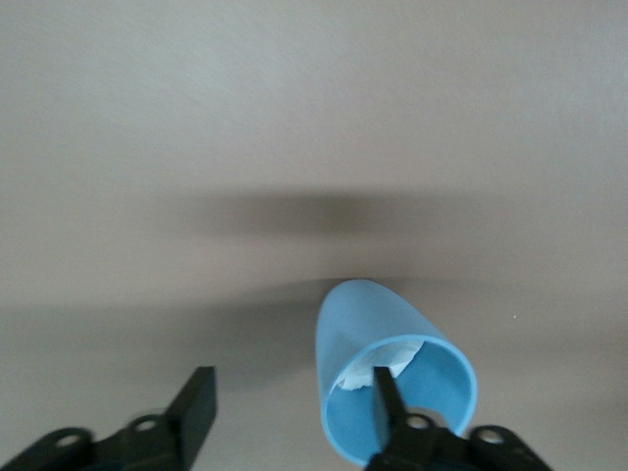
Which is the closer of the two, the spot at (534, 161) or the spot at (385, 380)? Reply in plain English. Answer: Going with the spot at (385, 380).
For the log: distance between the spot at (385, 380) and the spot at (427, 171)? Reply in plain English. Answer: 16.7 cm
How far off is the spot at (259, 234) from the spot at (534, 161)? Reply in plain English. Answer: Close to 20.3 cm.
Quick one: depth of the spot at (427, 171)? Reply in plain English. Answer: Roughly 26.6 cm.
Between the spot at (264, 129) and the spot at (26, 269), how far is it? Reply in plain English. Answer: Close to 18.9 cm.
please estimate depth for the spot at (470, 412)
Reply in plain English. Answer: Roughly 20.1 cm from the viewpoint.
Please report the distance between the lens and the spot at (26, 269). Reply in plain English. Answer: It's about 25.8 cm away.
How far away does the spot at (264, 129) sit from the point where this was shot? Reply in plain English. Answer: Depth: 24.7 cm.
